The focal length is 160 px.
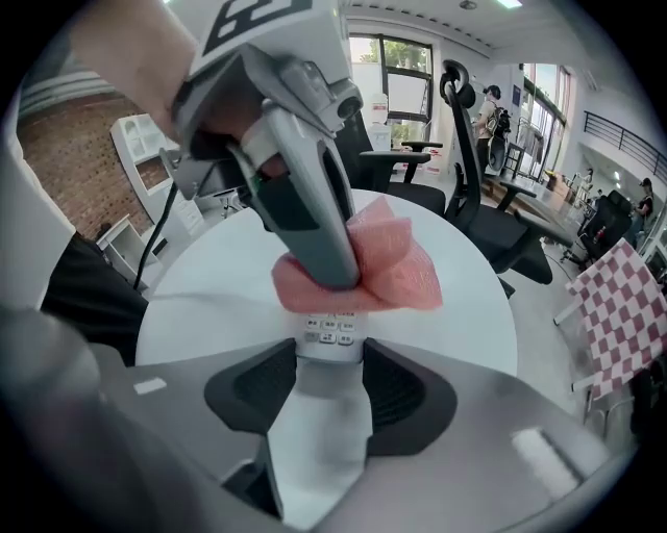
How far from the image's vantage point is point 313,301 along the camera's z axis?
117 millimetres

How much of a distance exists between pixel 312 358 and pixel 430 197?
0.921 meters

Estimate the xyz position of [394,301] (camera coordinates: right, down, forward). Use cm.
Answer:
(4.1, 2.5, 10.0)

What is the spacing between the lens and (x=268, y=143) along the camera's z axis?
0.204 feet

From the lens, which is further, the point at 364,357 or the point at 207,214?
the point at 207,214

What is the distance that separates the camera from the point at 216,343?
0.431 ft

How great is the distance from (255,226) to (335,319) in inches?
9.99

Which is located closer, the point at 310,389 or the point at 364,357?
the point at 364,357

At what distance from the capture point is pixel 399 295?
0.321ft

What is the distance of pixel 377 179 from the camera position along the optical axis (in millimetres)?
507

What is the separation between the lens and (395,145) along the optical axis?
7.315 feet

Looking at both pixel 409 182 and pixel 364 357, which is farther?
pixel 409 182

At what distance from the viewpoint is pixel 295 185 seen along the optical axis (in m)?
0.070

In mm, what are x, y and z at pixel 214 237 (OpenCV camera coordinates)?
(-231, -50, 262)

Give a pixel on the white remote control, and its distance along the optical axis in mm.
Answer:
[332, 331], 80 mm

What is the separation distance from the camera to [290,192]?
7.2 centimetres

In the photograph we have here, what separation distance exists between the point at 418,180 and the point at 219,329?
8.699ft

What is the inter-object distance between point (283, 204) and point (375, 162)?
19.84 inches

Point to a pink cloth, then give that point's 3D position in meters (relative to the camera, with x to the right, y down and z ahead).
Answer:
(392, 274), at (0.039, 0.007, 0.099)
